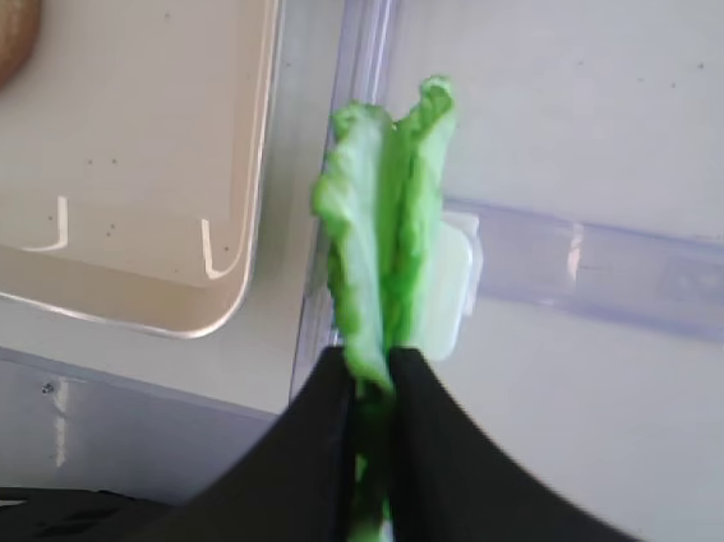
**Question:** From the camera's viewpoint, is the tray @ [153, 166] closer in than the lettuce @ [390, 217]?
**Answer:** No.

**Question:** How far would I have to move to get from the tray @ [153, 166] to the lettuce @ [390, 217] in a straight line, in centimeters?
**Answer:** Roughly 13.8 centimeters.

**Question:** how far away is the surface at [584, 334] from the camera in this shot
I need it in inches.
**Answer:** Around 8.9 inches.

